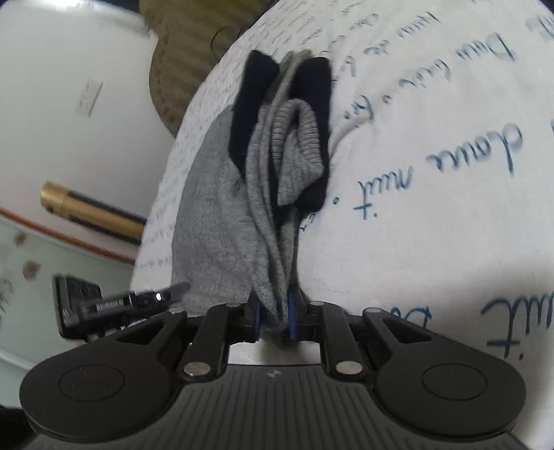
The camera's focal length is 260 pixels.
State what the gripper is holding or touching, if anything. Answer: The gripper is holding a bunched-up piece of grey and dark fabric.
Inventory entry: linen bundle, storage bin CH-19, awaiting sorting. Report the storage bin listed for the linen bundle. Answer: The linen bundle is listed in storage bin CH-19.
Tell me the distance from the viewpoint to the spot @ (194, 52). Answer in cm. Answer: 87.4
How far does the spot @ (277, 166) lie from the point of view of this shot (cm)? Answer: 16.2
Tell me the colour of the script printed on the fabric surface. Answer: The printed script is blue.
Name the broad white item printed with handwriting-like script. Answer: A bed sheet
